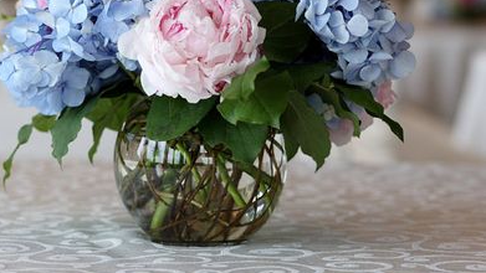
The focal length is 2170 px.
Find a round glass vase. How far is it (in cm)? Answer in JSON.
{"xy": [195, 186], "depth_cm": 187.5}
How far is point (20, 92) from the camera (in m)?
1.856
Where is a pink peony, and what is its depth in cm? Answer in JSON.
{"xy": [194, 39], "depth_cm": 179.6}
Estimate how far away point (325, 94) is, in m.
1.879
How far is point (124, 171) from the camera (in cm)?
191.3
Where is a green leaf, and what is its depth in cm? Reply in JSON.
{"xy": [306, 129], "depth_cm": 185.5}
